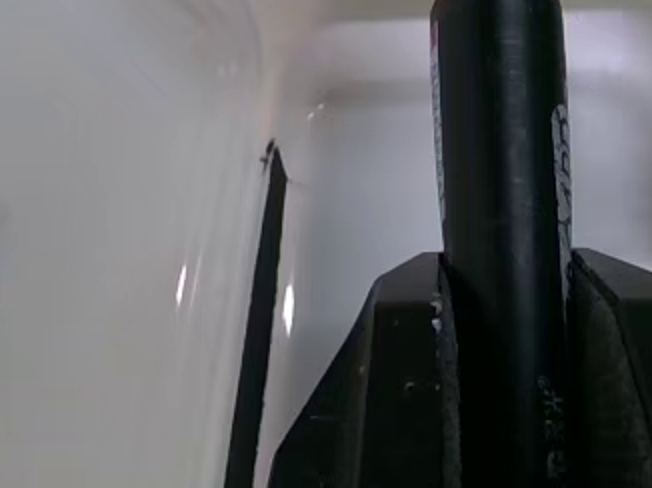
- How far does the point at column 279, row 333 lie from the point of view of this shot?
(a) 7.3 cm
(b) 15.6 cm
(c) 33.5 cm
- b
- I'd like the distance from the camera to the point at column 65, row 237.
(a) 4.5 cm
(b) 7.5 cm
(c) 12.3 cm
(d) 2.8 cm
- c
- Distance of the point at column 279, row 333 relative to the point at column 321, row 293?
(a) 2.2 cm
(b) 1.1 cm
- b
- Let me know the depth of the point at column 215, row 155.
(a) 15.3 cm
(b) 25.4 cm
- a
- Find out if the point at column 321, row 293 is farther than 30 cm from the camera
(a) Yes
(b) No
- b
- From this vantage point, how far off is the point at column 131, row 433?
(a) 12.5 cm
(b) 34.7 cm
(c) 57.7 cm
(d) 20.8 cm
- a
